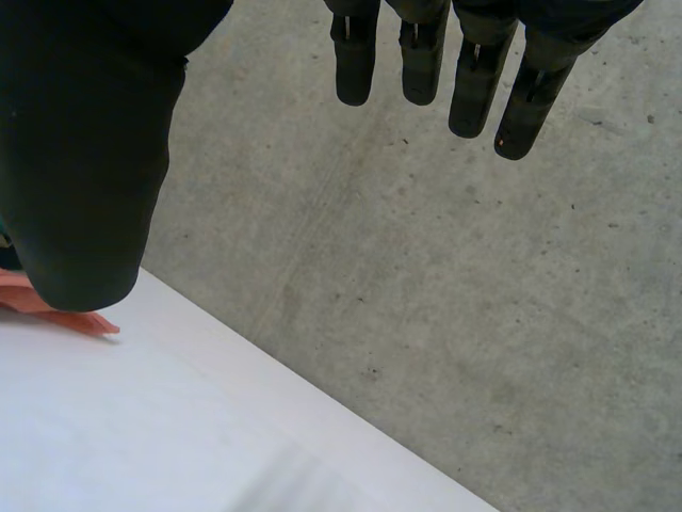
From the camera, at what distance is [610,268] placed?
587 mm

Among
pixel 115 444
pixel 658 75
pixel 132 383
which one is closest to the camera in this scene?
pixel 115 444

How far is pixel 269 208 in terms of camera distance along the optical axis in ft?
2.421

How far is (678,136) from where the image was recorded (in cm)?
56.5

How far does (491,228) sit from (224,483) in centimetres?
48.7

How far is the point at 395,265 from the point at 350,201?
13.0cm

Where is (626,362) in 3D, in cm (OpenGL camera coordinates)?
(40.3, -15.3, -58.1)

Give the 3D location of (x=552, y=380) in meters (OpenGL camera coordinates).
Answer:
(0.314, -0.186, -0.607)

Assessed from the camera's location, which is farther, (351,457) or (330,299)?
(330,299)

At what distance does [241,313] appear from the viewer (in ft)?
2.472

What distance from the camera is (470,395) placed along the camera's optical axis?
640 millimetres

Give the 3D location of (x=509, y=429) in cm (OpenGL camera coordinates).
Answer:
(25.8, -26.4, -62.4)

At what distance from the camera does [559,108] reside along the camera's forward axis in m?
0.606

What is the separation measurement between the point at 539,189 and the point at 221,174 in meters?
0.534

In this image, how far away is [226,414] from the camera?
1.668 feet

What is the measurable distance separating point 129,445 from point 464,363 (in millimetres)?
464

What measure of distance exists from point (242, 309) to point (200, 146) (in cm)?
31.2

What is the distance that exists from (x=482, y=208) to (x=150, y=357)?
1.681ft

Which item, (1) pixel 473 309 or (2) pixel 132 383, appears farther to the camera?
(1) pixel 473 309

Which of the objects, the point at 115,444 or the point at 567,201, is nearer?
the point at 115,444

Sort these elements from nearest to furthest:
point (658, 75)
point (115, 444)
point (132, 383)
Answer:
1. point (115, 444)
2. point (132, 383)
3. point (658, 75)

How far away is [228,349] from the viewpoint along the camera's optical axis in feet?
2.216

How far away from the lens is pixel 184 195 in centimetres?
78.7
